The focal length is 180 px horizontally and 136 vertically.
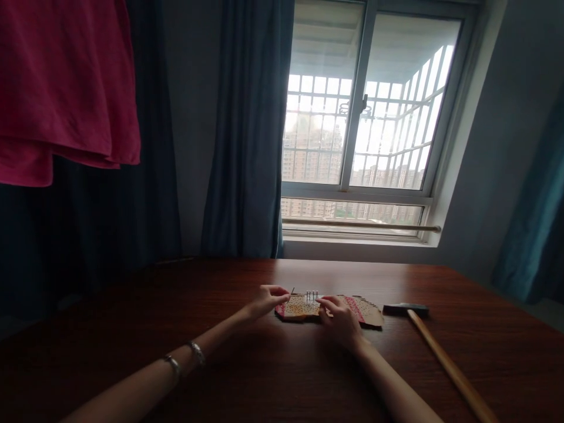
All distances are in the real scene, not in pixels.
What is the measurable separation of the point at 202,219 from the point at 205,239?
13.8 centimetres

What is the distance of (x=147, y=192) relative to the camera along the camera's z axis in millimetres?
830

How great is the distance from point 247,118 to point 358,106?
0.60m

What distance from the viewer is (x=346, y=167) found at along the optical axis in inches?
39.83

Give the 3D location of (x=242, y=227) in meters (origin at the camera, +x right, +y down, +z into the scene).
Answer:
(-0.177, 0.099, 0.892)

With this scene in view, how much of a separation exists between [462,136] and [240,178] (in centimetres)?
119.5

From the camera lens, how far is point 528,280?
0.76 metres

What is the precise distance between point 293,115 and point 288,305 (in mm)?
1788

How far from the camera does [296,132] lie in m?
1.59

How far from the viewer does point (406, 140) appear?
134.5 cm

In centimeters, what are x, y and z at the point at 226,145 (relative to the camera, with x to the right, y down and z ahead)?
(-22.5, -36.6, 80.4)

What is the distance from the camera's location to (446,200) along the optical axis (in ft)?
3.05

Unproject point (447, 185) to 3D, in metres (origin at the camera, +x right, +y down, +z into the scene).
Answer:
(0.969, -0.199, 0.935)

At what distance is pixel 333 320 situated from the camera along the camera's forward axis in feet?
1.25

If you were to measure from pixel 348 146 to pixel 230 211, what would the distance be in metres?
0.77

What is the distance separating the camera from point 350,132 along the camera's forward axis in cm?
94.1

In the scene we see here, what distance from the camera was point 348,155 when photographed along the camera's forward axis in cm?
96.9
